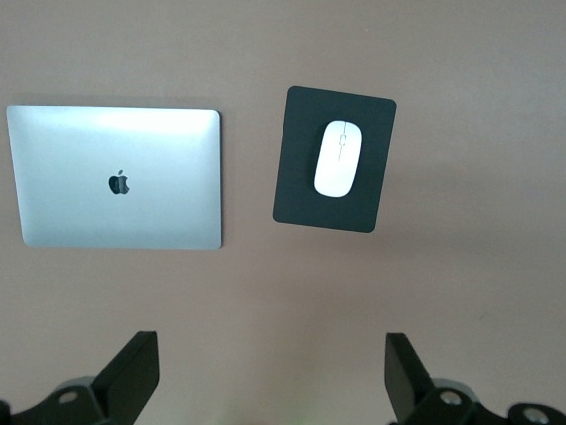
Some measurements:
> When you look at this photo, can you tell me which of the two, the point at (543, 422) or the mouse at (339, 158), is positioned farther away from the camera that took it?
The mouse at (339, 158).
> What's the depth to the point at (39, 258)?
Approximately 61.8 cm.
> camera distance: the point at (50, 413) less than the point at (29, 227)? (Y/N)
Y.
> Is the point at (241, 14) more remote from the camera than the point at (194, 346)? (Y/N)
N.
> What distance separates the laptop at (114, 175) from the camera?
Approximately 58.4 cm.
